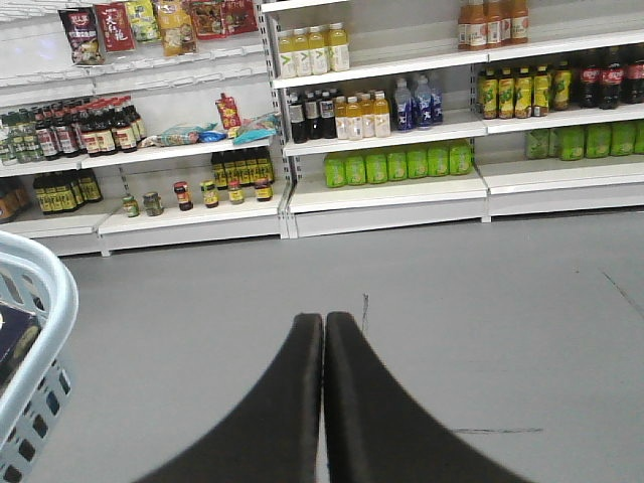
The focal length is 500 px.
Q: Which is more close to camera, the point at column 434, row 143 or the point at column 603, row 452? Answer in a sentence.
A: It looks like the point at column 603, row 452 is nearer.
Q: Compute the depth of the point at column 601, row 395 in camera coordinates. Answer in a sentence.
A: It's about 1.27 m away.
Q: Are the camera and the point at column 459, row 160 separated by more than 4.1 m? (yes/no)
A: No.
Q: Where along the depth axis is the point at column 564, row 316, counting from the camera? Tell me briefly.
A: Somewhere near 1.57 m.
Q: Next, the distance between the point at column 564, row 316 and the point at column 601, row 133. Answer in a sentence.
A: It's about 1.07 m.
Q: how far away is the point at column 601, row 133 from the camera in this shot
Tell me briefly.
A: Depth: 2.23 m.
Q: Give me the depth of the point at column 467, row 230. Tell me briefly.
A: Somewhere near 2.17 m.
